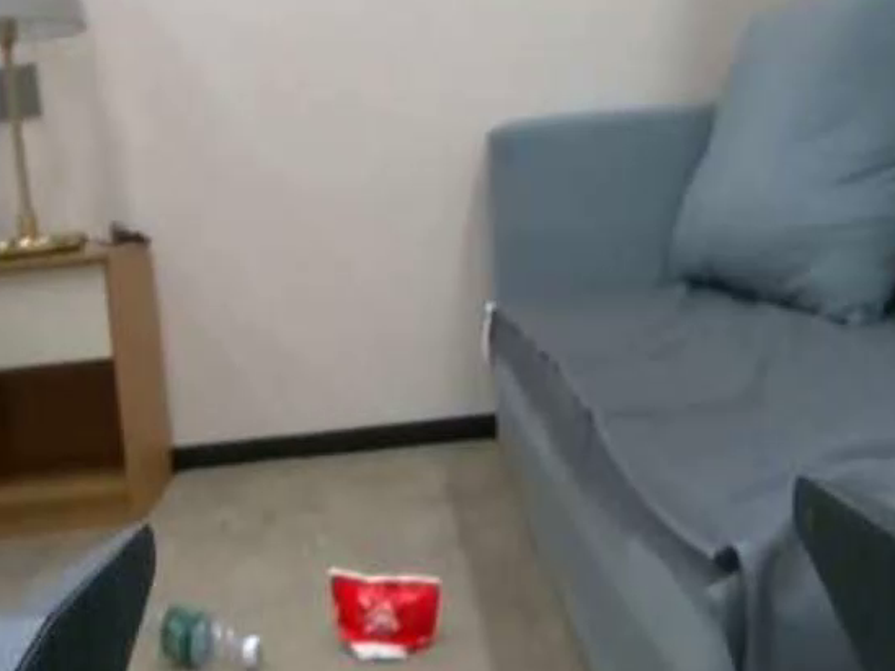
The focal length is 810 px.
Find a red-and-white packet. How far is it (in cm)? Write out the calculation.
Position in the image: (389, 616)
Edge pixels: (337, 613), (436, 622)
Size in the image = √((436 − 337)² + (622 − 613)²) = 99 px
Real size ≈ 14.4 cm
Depth = focal length × real size / size in the image = 810 × 14.4 / 99 = 117.8 cm
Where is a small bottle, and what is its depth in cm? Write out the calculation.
Position in the image: (193, 635)
Edge pixels: (159, 631), (260, 656)
Size in the image = √((260 − 159)² + (656 − 631)²) = 104 px
Real size ≈ 15.1 cm
Depth = focal length × real size / size in the image = 810 × 15.1 / 104 = 117.6 cm
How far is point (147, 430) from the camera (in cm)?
182.8
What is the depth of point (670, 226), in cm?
178.0
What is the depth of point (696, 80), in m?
1.928
